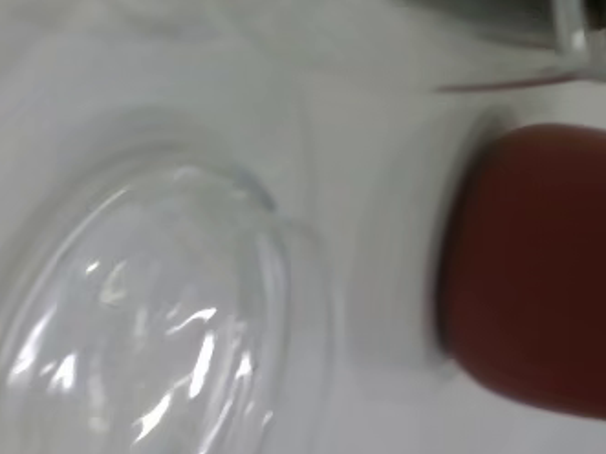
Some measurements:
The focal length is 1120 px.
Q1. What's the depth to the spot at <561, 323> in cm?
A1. 32.5

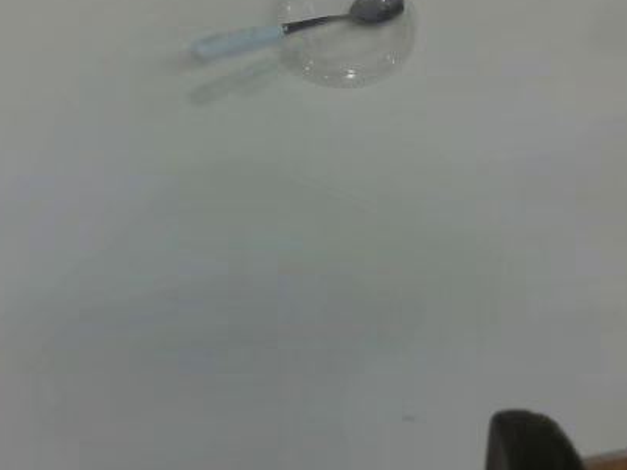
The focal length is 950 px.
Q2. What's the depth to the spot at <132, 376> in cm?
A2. 47.7

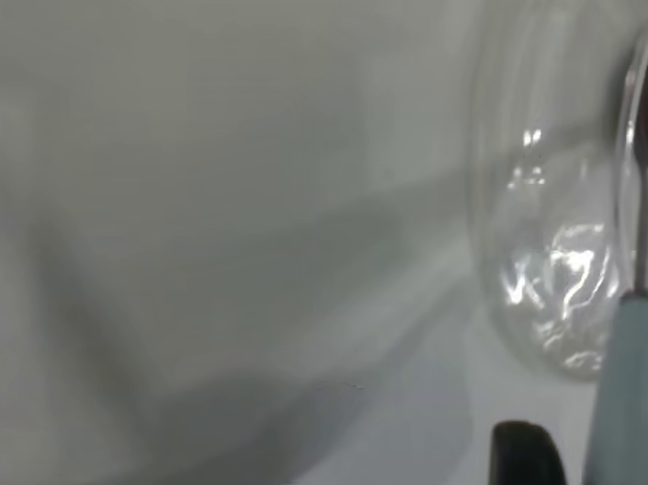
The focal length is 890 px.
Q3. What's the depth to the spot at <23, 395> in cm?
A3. 9.6

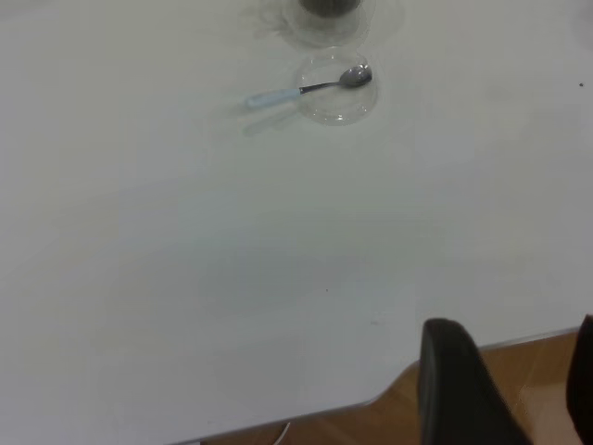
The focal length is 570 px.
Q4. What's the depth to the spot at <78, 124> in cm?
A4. 55.6

